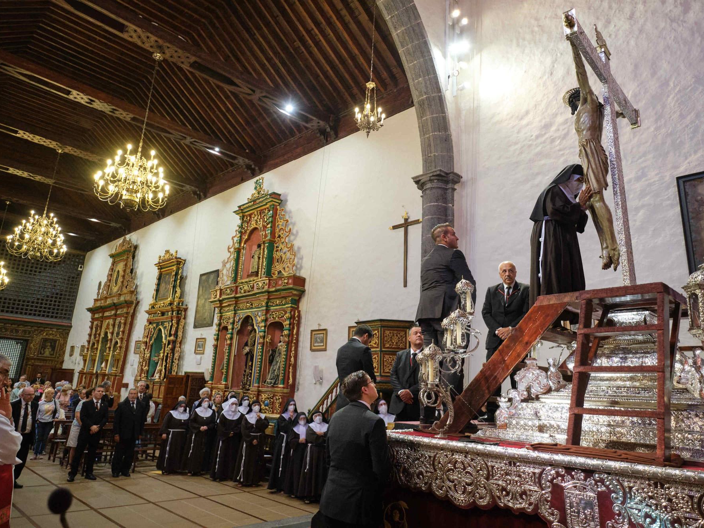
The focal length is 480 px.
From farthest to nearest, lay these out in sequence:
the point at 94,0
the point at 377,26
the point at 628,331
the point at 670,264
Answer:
1. the point at 377,26
2. the point at 94,0
3. the point at 670,264
4. the point at 628,331

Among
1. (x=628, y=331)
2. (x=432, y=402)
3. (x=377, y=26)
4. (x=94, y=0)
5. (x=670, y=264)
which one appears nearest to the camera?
(x=628, y=331)

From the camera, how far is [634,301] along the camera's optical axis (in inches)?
92.2

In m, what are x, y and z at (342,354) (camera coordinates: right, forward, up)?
(-0.09, 4.30, -0.81)

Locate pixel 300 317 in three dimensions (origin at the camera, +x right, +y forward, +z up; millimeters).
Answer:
(-1153, 10754, -1193)

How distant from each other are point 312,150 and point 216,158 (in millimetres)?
4114

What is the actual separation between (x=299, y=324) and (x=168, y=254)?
22.1 ft

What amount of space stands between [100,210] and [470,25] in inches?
634

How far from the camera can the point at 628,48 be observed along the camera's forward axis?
6493 mm

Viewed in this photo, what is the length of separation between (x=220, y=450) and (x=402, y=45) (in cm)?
736

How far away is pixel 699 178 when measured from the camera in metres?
5.62

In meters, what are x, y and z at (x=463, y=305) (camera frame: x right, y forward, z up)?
(0.64, 2.80, -0.24)

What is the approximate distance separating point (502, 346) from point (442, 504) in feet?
2.71

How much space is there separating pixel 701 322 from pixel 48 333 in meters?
23.5

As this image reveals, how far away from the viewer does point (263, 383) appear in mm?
10638

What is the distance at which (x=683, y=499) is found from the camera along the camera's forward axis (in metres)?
1.59

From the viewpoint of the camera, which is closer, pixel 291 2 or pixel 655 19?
pixel 655 19

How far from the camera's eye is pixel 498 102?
7683 millimetres

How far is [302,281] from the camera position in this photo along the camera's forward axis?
10802mm

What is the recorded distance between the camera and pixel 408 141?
9319mm

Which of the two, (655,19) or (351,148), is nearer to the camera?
(655,19)

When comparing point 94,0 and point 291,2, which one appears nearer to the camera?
point 94,0

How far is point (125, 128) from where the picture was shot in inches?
555
